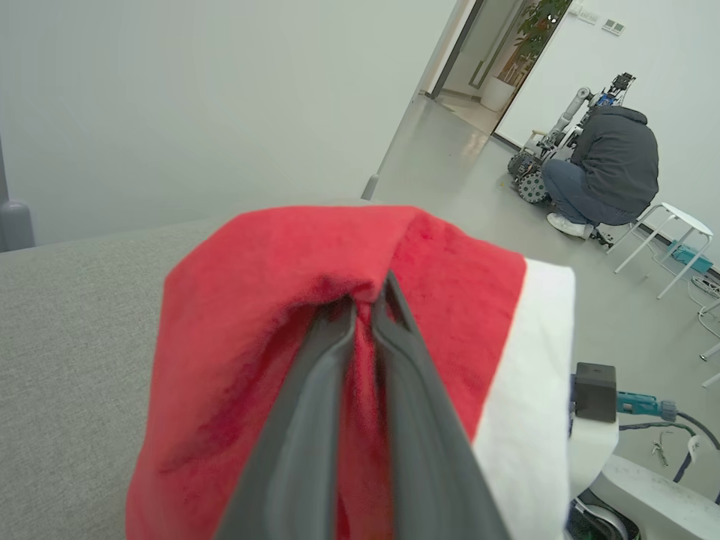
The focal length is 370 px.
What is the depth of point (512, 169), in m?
2.94
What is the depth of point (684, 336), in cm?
198.5
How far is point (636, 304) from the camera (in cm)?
207.8
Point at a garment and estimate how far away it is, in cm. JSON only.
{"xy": [616, 152], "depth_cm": 212.4}
